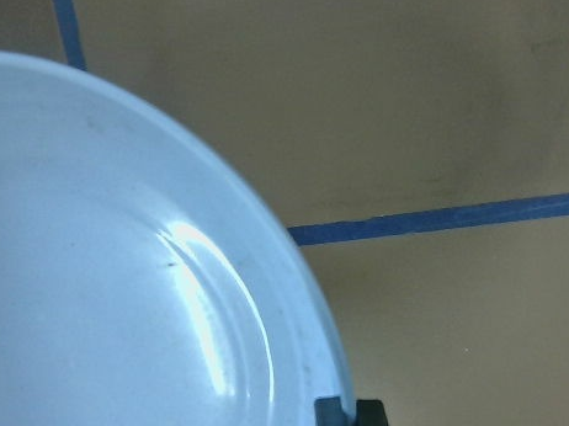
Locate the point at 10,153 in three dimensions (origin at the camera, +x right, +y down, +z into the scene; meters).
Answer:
(-0.082, -0.018, 0.176)

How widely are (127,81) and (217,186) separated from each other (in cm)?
13.7

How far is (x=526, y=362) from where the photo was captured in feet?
0.868

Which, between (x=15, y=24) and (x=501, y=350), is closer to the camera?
(x=501, y=350)

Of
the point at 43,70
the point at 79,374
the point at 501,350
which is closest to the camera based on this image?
the point at 43,70

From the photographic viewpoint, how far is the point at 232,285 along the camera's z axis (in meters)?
0.181

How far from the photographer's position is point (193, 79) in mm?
272

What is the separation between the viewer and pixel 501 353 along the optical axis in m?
0.266

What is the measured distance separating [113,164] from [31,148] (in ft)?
0.082

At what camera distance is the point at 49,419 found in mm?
200

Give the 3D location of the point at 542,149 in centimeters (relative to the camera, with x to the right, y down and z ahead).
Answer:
(11.1, -2.7, 24.3)

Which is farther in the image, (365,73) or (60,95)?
(365,73)

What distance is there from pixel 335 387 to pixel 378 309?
0.421ft

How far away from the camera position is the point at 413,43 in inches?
9.70

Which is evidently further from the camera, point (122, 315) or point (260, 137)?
point (260, 137)

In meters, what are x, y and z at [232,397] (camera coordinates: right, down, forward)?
(-0.017, 0.060, 0.185)

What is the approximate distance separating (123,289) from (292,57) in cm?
13.1

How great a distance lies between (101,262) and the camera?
0.189 metres

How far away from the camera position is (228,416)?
0.609 ft

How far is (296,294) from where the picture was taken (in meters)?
0.163

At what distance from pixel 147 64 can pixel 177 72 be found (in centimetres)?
1.6

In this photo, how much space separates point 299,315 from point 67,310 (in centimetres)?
8.2

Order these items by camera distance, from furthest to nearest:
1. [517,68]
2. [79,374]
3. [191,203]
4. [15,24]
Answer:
[15,24] > [517,68] > [79,374] > [191,203]
